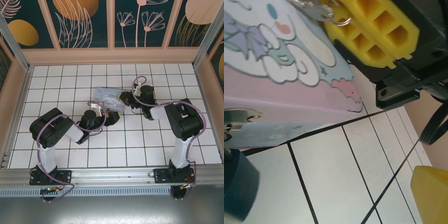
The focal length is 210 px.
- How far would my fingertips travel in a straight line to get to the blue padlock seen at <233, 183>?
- 35 mm
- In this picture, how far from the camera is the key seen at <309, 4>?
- 110 mm
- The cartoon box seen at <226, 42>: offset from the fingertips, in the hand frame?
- left: 28 mm, up: 60 mm, back: 5 mm
